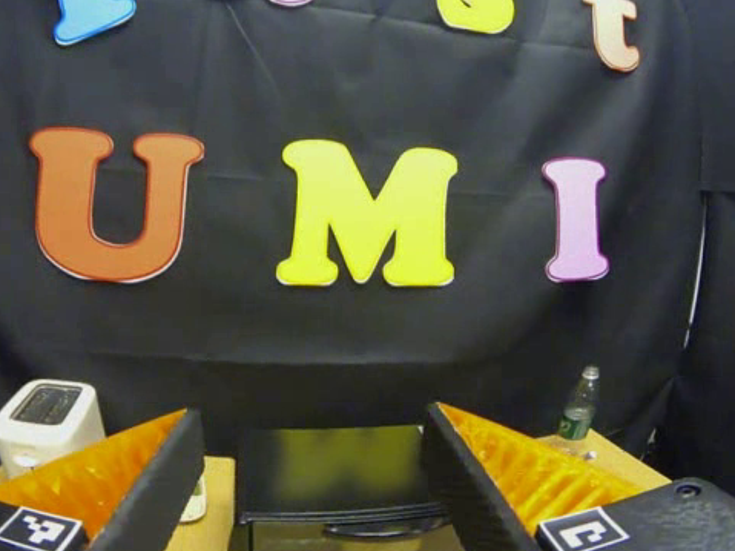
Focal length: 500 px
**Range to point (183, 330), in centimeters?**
78.3 cm

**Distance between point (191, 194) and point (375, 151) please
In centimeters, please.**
32.3 cm

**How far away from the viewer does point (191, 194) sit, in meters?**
0.757 m

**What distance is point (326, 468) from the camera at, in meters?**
0.501 m

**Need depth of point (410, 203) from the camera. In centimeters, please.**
86.8 cm

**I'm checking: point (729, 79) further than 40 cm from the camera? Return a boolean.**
true

